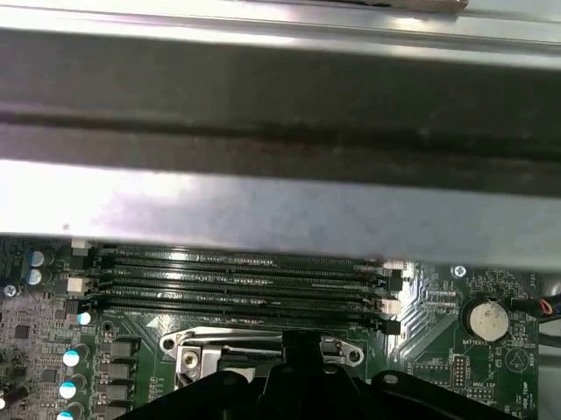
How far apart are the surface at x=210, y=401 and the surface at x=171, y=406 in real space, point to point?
11mm

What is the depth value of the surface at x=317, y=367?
115mm

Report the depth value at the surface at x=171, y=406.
91mm

